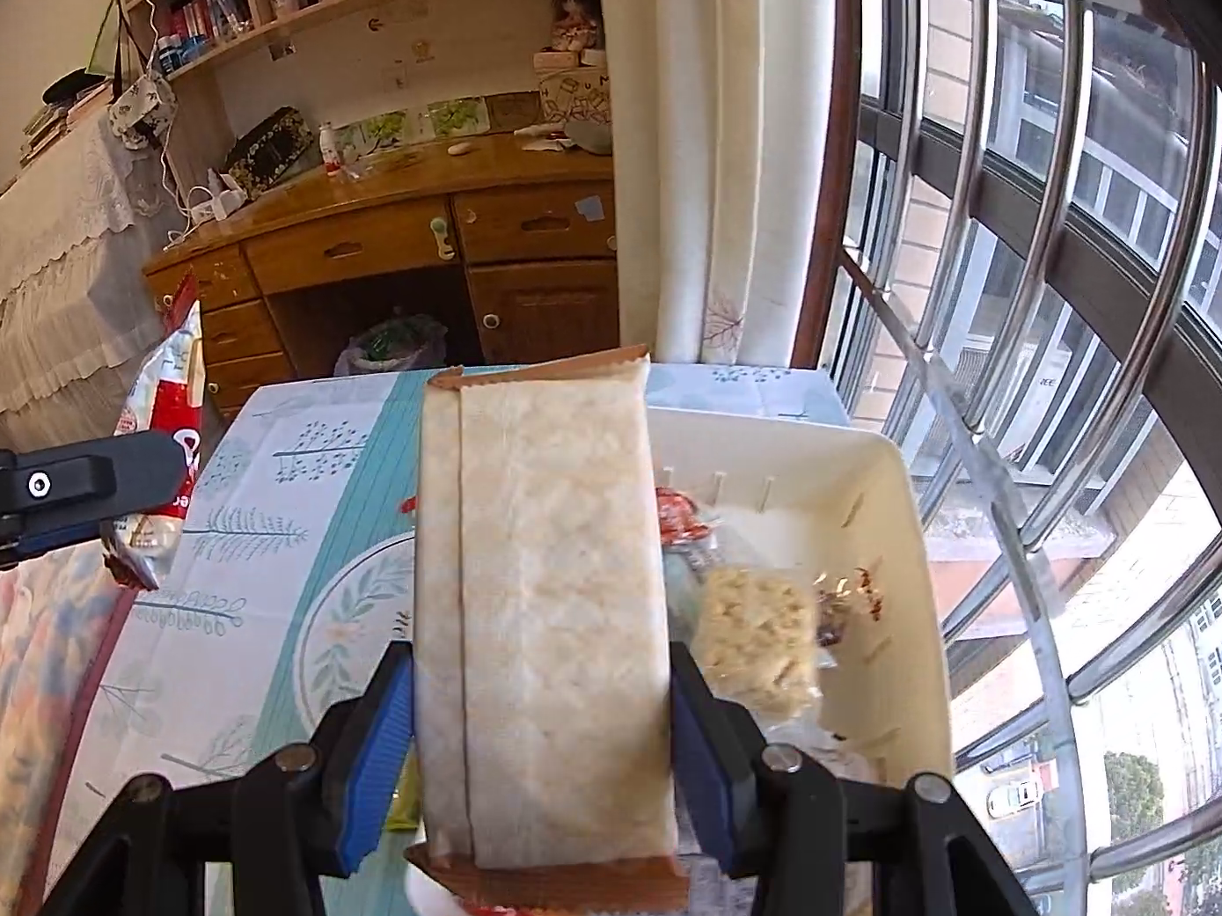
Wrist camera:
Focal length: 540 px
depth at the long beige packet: 109 millimeters.
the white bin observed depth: 319 millimeters.
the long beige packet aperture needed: 53 millimeters.
